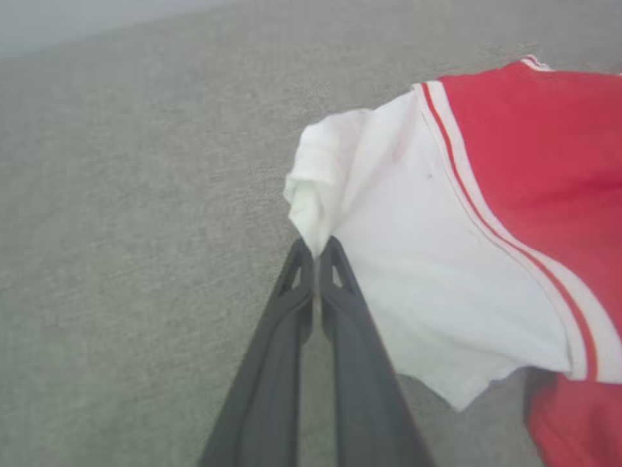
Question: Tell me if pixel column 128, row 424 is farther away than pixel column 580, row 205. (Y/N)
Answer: N.

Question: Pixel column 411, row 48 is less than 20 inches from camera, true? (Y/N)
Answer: Y.

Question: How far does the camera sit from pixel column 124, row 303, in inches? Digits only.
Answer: 5.7

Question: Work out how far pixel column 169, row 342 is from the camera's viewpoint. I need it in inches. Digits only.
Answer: 5.5

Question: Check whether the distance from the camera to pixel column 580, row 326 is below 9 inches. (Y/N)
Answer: Y.

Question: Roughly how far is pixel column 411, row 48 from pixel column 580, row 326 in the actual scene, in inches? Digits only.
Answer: 8.0

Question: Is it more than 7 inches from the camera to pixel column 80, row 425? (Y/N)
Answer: N.

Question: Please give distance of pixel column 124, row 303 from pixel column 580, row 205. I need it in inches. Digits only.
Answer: 8.7

